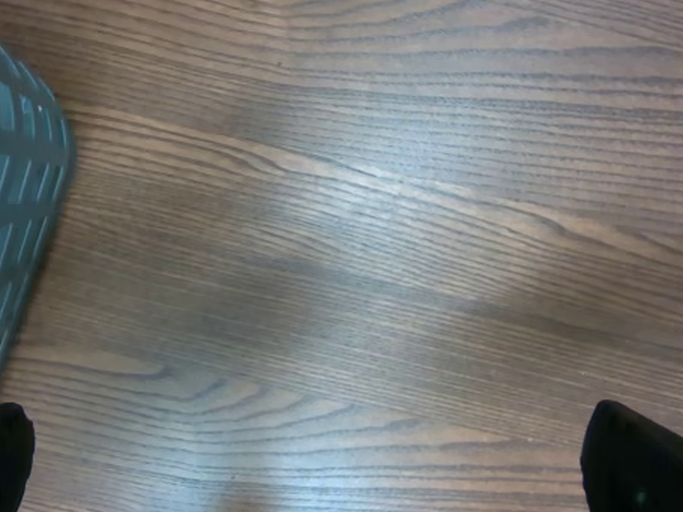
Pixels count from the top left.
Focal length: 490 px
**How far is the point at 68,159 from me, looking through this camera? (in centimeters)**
27.7 cm

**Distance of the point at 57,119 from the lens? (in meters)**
0.257 m

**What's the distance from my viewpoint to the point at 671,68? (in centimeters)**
34.5 cm

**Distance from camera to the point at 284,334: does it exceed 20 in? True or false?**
False

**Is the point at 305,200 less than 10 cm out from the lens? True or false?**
False

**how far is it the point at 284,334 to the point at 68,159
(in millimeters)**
177 mm

